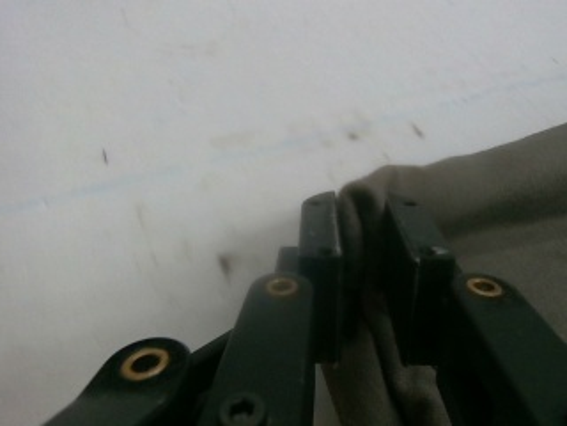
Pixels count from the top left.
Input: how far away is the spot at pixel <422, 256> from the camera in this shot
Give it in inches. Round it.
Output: 3 in
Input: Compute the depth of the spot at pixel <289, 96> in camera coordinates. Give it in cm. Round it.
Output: 17 cm
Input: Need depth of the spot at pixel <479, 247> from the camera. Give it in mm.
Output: 112 mm
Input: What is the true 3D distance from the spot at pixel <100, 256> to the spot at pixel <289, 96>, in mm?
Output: 97 mm
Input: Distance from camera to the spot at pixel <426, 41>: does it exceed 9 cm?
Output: Yes
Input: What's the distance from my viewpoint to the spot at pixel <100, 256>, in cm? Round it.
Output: 12 cm
